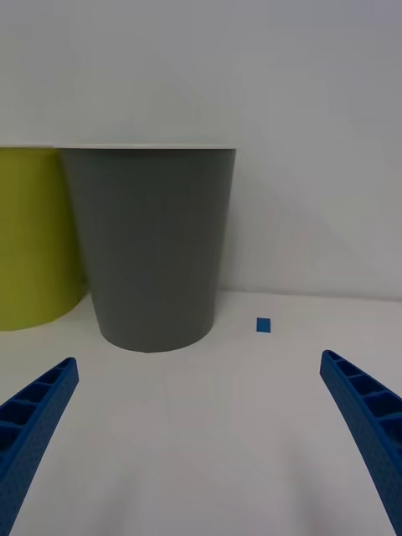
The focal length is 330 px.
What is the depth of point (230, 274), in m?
0.55
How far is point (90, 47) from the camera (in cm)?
45.2
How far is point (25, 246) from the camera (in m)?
0.40
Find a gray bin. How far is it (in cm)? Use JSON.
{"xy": [151, 243], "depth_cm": 33.2}
